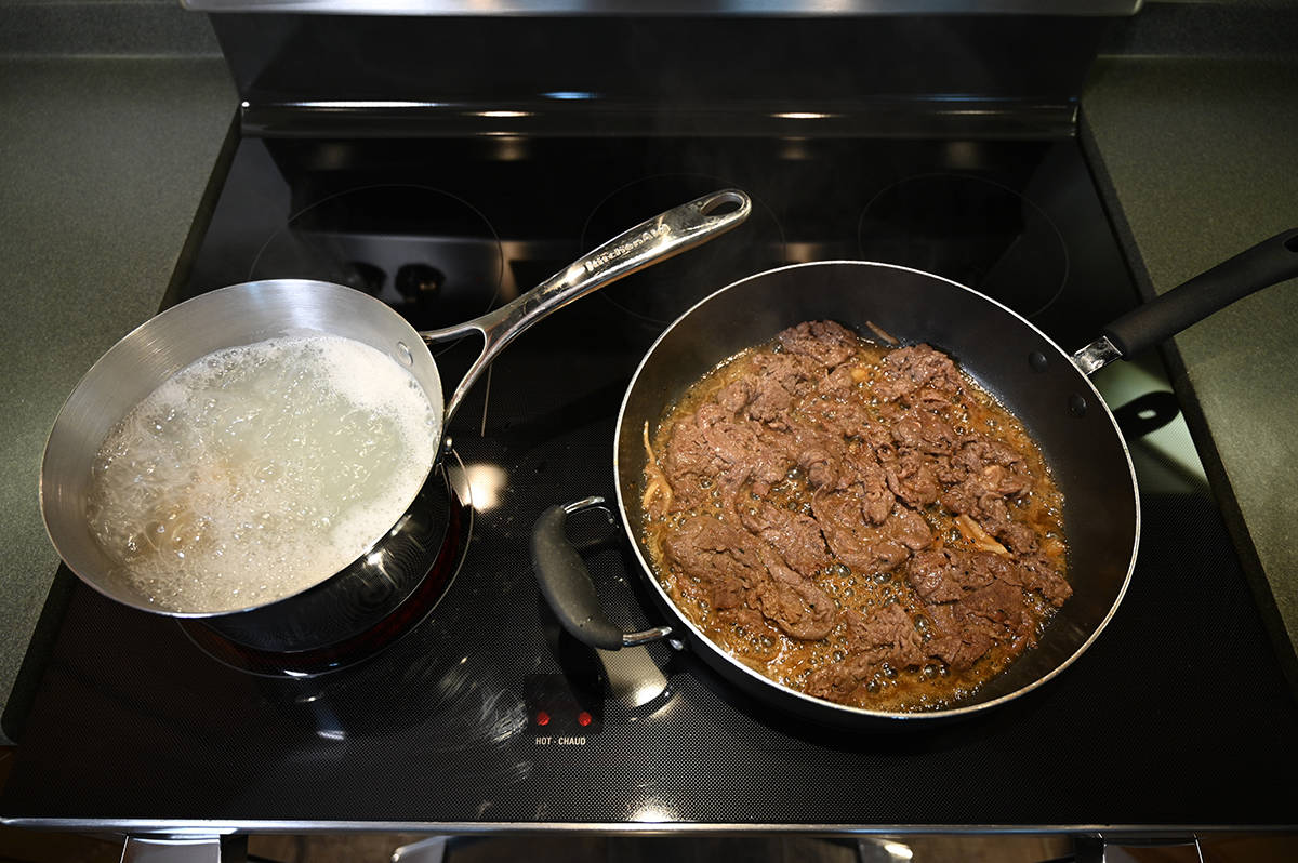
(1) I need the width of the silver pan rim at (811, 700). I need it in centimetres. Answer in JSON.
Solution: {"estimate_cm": 24}
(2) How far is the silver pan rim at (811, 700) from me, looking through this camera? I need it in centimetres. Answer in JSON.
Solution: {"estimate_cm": 43}
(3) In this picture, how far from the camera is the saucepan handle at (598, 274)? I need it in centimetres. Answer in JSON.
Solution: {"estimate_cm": 52}
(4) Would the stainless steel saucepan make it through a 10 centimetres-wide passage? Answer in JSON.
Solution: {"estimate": false}
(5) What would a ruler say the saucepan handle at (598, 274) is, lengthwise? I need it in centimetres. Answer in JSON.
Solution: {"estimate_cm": 21}
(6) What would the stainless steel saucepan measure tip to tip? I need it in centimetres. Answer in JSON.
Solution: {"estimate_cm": 41}
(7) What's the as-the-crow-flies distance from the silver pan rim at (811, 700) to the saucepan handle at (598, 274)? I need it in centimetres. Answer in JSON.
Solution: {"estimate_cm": 25}
